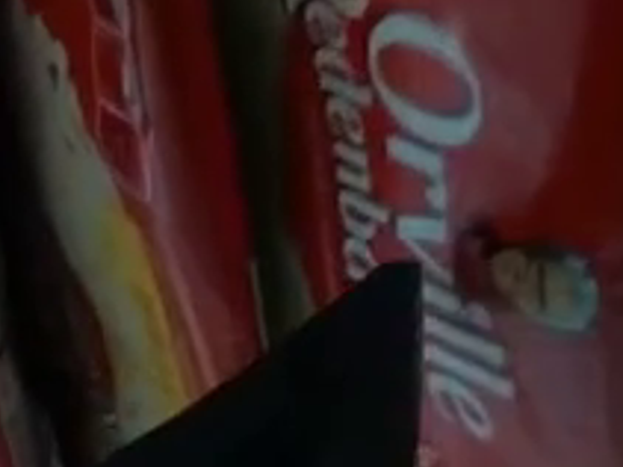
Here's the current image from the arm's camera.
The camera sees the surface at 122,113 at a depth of 13.5 cm.
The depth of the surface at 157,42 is 12.6 cm.
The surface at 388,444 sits 8.8 cm from the camera.
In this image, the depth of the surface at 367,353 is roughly 8.2 cm.
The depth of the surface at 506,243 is 11.4 cm.
